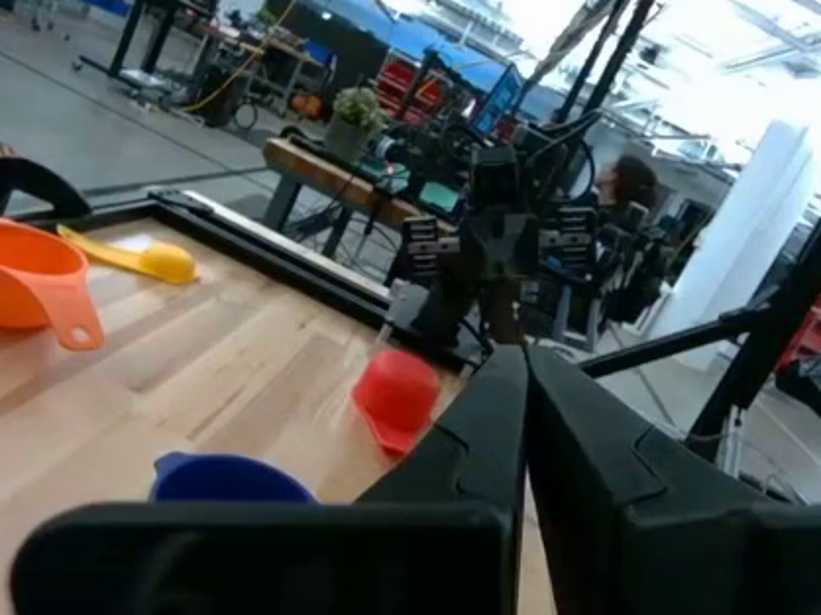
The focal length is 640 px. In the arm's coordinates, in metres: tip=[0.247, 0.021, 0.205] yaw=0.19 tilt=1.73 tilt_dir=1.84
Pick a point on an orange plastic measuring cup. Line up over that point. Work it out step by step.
Orange plastic measuring cup: pixel (16, 278)
Spot straight below the gripper: below the picture
Error right in the picture: about -0.255 m
Error up in the picture: about 0.288 m
Picture right, in the arm's axes = (cos(yaw), sin(yaw)) = (cos(0.19), sin(0.19)) = (0.982, 0.189)
Picture up, in the arm's axes = (-sin(yaw), cos(yaw)) = (-0.189, 0.982)
Move = error right * picture right + error up * picture up = -0.255 * (0.982, 0.189) + 0.288 * (-0.189, 0.982) = (-0.305, 0.235) m
Goal = tip + move = (0.247, 0.021) + (-0.305, 0.235) = (-0.058, 0.256) m
Distance to move = sqrt((-0.305)^2 + 0.235^2) = 0.385 m
Lined up before moving (within 0.02 m)? 0.385 >= 0.02, so no
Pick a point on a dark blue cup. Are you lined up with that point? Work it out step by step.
Dark blue cup: pixel (213, 476)
Spot straight below the gripper: below the picture
Error right in the picture: about -0.075 m
Error up in the picture: about 0.194 m
Picture right, in the arm's axes = (cos(yaw), sin(yaw)) = (cos(0.19), sin(0.19)) = (0.982, 0.189)
Picture up, in the arm's axes = (-sin(yaw), cos(yaw)) = (-0.189, 0.982)
Move = error right * picture right + error up * picture up = -0.075 * (0.982, 0.189) + 0.194 * (-0.189, 0.982) = (-0.110, 0.176) m
Goal = tip + move = (0.247, 0.021) + (-0.110, 0.176) = (0.137, 0.197) m
Distance to move = sqrt((-0.110)^2 + 0.176^2) = 0.208 m
Lined up (within 0.02 m)? 0.208 >= 0.02, so no
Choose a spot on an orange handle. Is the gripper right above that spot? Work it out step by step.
Orange handle: pixel (63, 297)
Spot straight below the gripper: below the picture
Error right in the picture: about -0.227 m
Error up in the picture: about 0.296 m
Picture right, in the arm's axes = (cos(yaw), sin(yaw)) = (cos(0.19), sin(0.19)) = (0.982, 0.189)
Picture up, in the arm's axes = (-sin(yaw), cos(yaw)) = (-0.189, 0.982)
Move = error right * picture right + error up * picture up = -0.227 * (0.982, 0.189) + 0.296 * (-0.189, 0.982) = (-0.279, 0.248) m
Goal = tip + move = (0.247, 0.021) + (-0.279, 0.248) = (-0.032, 0.269) m
Distance to move = sqrt((-0.279)^2 + 0.248^2) = 0.373 m
Lined up (within 0.02 m)? 0.373 >= 0.02, so no
